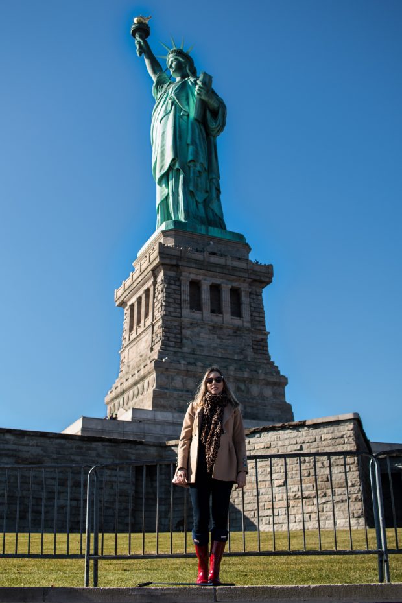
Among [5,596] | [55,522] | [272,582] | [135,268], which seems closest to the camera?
[5,596]

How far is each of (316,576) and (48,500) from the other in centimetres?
1290

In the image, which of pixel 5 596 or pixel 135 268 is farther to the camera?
pixel 135 268

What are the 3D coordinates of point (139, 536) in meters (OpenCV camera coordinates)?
(-1.23, 4.68, 13.66)

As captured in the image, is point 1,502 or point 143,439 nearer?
point 1,502

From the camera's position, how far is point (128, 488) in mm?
19562

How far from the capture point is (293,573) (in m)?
8.06

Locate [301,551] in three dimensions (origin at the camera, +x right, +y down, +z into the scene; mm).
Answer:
(1073, 2660, 7293)

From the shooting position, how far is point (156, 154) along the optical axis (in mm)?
38312

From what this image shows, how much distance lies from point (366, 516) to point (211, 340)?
17.2 m

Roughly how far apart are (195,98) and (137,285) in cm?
1111

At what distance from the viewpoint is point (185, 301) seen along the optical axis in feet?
107

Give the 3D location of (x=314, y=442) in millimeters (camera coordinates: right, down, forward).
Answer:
(2889, 3601, 17500)

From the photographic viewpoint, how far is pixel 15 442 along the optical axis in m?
20.2

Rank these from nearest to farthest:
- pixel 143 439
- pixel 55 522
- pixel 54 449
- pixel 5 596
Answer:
1. pixel 5 596
2. pixel 55 522
3. pixel 54 449
4. pixel 143 439

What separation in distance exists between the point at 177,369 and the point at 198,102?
52.3 feet

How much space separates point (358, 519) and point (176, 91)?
28.9 m

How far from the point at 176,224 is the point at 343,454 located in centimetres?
2757

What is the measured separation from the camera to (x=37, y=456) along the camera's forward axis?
66.5 feet

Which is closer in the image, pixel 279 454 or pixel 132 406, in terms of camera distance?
pixel 279 454

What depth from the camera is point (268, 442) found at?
60.6ft

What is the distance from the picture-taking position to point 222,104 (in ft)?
127

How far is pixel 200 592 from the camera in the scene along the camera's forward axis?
6.14 meters
